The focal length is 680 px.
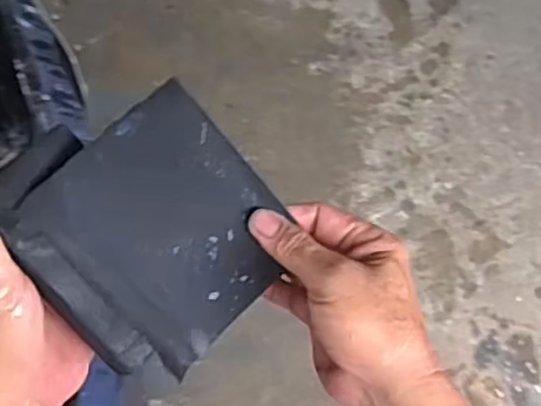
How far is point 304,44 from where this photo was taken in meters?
2.10

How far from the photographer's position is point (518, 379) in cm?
156.5

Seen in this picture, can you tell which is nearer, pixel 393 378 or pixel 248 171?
pixel 393 378

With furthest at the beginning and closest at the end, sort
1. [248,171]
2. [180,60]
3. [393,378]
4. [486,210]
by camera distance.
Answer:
[180,60], [486,210], [248,171], [393,378]

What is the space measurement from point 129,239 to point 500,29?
210.6 centimetres

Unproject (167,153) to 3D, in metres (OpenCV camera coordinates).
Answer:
(-0.059, -0.028, 0.385)

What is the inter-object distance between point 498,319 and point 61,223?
1.46 meters

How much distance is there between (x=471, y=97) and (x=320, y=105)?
449 millimetres

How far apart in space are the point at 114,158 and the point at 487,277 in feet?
4.89

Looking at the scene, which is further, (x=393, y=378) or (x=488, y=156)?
(x=488, y=156)

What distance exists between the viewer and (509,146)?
196.2 centimetres

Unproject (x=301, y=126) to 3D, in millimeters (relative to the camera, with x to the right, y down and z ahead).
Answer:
(87, -221, 1960)

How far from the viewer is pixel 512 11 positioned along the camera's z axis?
7.537 feet

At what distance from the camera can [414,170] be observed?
1.84 metres

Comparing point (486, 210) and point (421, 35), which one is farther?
point (421, 35)

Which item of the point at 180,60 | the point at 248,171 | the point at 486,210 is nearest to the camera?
the point at 248,171

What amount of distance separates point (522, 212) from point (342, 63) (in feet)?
2.25

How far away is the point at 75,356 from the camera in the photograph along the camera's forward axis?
407 millimetres

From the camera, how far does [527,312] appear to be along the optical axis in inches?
65.81

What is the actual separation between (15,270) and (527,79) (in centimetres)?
204.7

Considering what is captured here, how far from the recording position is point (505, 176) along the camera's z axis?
1.89 m

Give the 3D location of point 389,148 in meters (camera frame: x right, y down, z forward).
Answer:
(0.326, -0.150, 1.890)

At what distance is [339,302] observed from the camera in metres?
0.36
